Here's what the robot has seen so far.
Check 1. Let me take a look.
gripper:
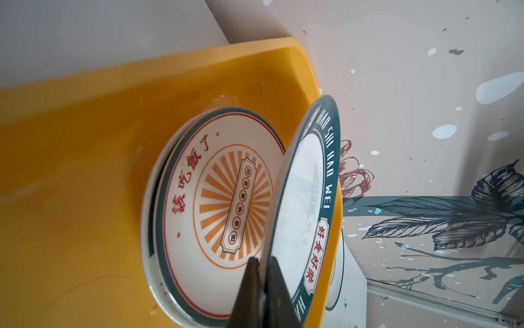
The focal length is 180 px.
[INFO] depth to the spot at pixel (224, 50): 10.4 cm.
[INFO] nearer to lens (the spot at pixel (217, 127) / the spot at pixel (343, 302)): The spot at pixel (217, 127).
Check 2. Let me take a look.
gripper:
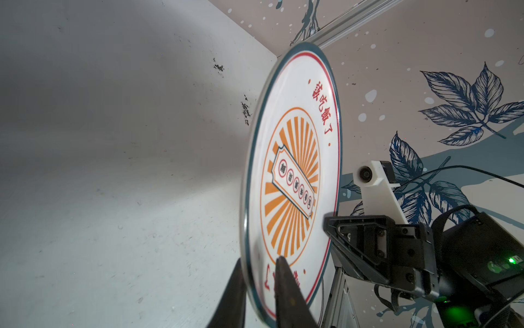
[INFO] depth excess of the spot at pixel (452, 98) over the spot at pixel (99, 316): 32.2 cm.
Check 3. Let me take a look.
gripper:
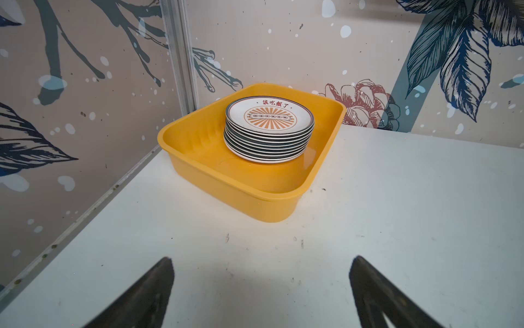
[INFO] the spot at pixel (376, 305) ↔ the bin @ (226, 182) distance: 17.0 cm.
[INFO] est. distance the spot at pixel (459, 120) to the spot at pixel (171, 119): 76.5 cm.
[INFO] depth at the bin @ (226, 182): 21.8 cm.
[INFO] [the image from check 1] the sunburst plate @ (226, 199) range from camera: 17.1 cm.
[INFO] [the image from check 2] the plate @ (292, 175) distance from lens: 13.7 cm.
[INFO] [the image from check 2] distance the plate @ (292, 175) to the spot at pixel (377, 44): 60.4 cm.
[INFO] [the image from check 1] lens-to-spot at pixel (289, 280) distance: 15.9 cm.
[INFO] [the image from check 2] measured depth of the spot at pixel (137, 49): 21.7 cm.
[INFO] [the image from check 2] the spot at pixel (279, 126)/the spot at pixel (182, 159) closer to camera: The spot at pixel (279, 126).
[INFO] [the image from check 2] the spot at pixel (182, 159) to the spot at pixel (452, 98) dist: 63.8 cm.
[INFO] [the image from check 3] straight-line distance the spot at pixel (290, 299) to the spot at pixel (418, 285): 15.1 cm.
